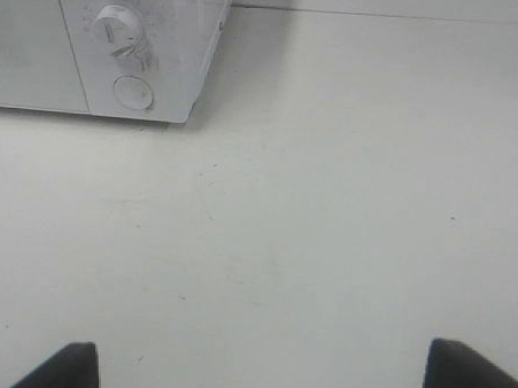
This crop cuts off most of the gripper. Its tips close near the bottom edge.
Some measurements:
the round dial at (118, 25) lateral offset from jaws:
0.100 m left
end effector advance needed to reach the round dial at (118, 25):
0.368 m
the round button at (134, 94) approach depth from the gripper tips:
0.418 m
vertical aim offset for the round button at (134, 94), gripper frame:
0.006 m up
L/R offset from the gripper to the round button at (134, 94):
0.102 m left
